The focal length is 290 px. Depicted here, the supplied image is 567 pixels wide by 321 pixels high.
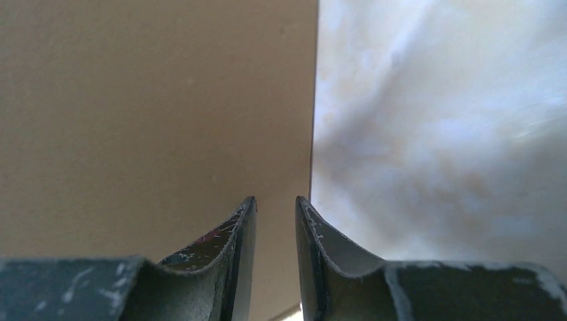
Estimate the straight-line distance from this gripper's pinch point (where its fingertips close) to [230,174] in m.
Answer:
0.030

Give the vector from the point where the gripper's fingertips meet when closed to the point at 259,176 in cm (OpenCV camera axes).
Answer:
(-1.0, -1.3, 1.7)

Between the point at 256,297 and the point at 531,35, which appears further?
the point at 256,297

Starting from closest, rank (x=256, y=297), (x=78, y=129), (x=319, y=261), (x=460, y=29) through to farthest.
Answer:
(x=319, y=261), (x=460, y=29), (x=78, y=129), (x=256, y=297)

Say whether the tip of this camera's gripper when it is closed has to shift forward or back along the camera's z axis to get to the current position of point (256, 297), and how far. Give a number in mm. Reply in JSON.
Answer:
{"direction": "forward", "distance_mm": 27}

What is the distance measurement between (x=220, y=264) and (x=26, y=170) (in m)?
0.099

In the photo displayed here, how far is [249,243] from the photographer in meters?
0.113

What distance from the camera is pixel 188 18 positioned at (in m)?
0.131

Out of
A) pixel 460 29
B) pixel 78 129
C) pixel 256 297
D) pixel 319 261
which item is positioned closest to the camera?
pixel 319 261

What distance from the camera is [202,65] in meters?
0.138

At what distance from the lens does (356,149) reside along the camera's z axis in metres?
0.144

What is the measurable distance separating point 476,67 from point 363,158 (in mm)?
61

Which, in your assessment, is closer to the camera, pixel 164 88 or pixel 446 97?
pixel 446 97

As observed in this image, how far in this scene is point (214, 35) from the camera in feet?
0.452

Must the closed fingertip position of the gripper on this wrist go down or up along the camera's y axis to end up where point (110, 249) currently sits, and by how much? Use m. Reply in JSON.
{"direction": "down", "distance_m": 0.021}

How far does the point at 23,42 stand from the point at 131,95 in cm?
3.8

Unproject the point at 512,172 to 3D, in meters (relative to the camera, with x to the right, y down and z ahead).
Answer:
(0.073, 0.003, 0.091)

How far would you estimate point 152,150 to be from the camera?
5.37 inches

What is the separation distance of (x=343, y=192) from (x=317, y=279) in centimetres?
8.6

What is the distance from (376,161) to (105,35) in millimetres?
128

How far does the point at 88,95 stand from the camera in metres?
0.117

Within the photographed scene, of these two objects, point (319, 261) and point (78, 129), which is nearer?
point (319, 261)

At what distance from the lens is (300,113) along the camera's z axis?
16.7cm

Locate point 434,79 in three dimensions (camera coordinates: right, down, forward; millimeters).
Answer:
(56, -31, 107)

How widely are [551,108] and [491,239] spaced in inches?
1.81

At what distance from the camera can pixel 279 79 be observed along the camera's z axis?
0.157m

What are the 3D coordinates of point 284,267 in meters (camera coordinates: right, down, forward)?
(0.001, 0.067, 0.186)
